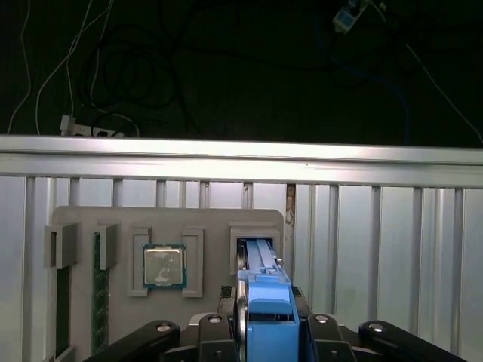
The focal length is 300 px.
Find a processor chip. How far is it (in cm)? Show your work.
Pixel: (164, 271)
Edges: (164, 245), (164, 287)
Apparent span = 287 - 245 = 42 px
Real span ~ 3.6 cm
Depth = focal length * real span / apparent span = 300 * 3.6 / 42 = 25.7 cm
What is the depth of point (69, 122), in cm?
107.1
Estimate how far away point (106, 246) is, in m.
0.24
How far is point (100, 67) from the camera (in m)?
1.11
